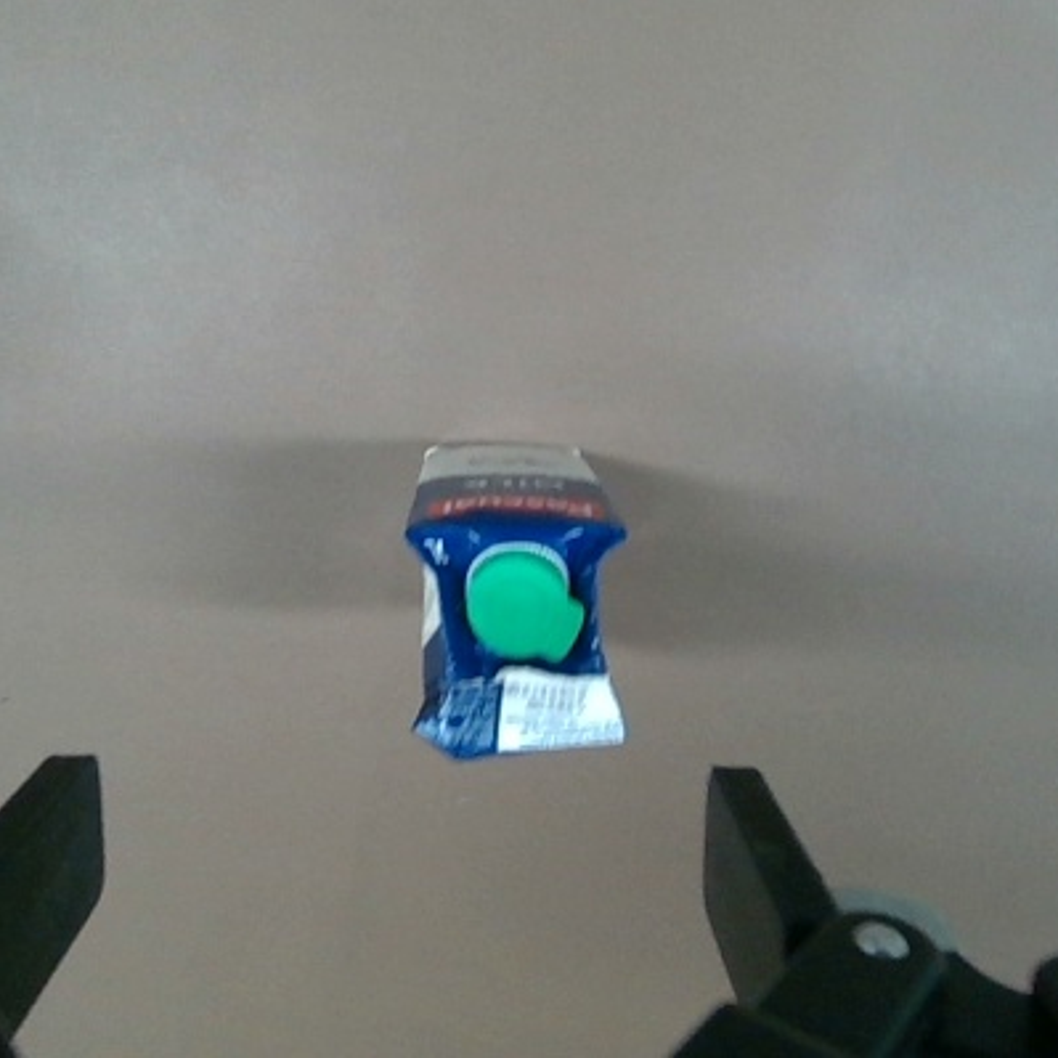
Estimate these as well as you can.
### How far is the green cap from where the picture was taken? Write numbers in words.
Thirty-one centimetres.

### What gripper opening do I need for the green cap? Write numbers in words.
Three centimetres.

